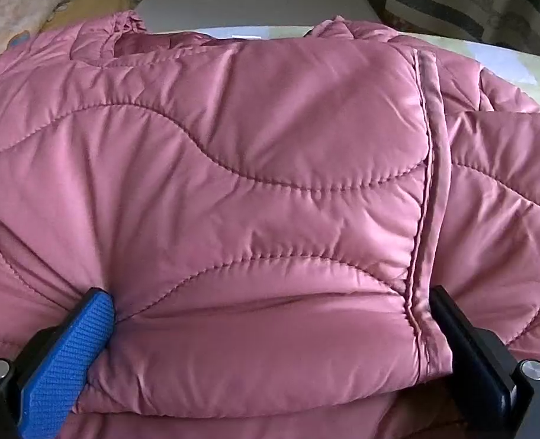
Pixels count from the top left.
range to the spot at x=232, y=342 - 8.6 centimetres.
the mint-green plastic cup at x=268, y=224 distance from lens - Not in this picture.
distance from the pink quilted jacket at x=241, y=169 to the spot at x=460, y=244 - 7.1 centimetres.
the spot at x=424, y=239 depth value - 9.7 centimetres.
